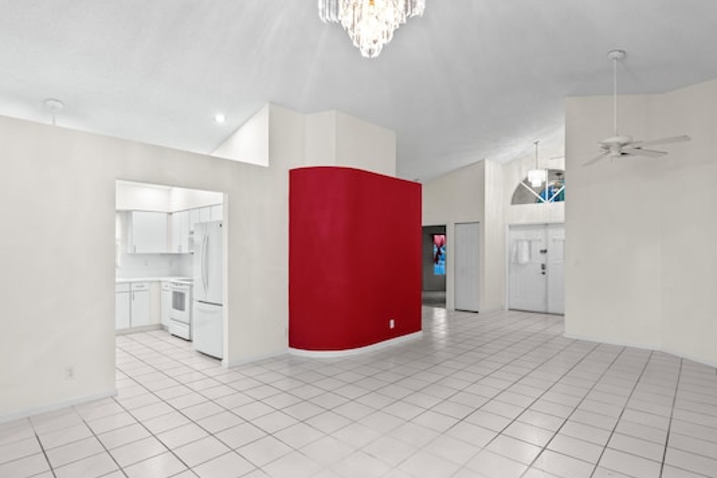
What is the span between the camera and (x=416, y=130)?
250 inches

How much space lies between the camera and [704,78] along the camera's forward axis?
199 inches

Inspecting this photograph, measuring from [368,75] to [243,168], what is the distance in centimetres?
178

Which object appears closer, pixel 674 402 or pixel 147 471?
pixel 147 471

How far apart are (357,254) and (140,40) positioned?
3.26 m

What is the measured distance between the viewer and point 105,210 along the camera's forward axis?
3584mm

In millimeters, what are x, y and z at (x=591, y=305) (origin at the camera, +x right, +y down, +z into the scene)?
(3488, 1007, 6157)

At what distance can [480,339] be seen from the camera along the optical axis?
6.28 m

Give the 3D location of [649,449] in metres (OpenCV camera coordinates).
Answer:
(2.00, 1.45, 2.81)

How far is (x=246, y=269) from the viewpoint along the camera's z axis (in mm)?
4734

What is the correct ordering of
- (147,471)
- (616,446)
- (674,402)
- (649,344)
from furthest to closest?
(649,344) > (674,402) > (616,446) > (147,471)

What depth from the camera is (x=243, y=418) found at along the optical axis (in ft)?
10.4

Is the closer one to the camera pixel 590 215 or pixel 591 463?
pixel 591 463

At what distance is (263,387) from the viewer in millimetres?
3906

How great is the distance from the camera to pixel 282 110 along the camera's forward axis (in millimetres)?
5061

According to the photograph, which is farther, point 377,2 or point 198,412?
point 198,412

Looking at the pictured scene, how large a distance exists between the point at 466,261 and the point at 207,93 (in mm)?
6627

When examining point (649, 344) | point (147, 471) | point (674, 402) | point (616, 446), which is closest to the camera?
point (147, 471)

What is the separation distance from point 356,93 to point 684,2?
10.2ft

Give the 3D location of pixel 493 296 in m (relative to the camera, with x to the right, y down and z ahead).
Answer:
(3.01, 1.29, 9.08)

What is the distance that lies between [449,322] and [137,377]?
547 cm

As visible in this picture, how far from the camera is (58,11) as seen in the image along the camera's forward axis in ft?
9.50

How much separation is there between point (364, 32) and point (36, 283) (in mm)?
3239
